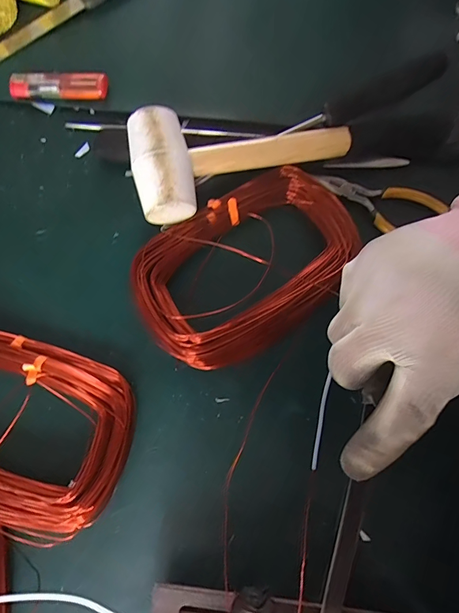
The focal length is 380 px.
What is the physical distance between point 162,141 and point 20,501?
0.901ft

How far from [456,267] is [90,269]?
26.9 cm

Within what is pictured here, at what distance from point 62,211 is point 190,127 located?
0.14 meters

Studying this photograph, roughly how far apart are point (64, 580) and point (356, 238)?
0.32m

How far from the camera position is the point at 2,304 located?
31.9 cm

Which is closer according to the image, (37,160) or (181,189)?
(181,189)

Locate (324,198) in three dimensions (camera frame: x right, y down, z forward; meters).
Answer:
(0.077, -0.087, 0.305)

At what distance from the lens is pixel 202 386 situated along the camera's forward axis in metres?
0.29

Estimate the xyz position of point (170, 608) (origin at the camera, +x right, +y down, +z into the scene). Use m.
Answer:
(-0.037, 0.189, 0.238)

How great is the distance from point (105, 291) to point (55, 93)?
189 millimetres

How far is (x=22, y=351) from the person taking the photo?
0.960 feet

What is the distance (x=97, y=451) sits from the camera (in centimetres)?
26.9

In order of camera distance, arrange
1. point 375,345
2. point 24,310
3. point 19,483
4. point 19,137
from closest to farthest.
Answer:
point 375,345 < point 19,483 < point 24,310 < point 19,137

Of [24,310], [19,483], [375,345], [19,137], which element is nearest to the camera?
[375,345]

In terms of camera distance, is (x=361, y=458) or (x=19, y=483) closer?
(x=361, y=458)

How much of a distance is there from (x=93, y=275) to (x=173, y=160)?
119mm

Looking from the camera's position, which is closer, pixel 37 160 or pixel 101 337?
pixel 101 337

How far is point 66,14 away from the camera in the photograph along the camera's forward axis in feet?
1.26

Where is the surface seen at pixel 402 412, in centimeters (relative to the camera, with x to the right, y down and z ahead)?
(8.0, 4.9, 17.6)

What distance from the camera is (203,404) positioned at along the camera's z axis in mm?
293

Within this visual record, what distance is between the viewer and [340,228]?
293mm

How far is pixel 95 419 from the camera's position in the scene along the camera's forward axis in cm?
27.3

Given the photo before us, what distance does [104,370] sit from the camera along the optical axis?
0.954 feet
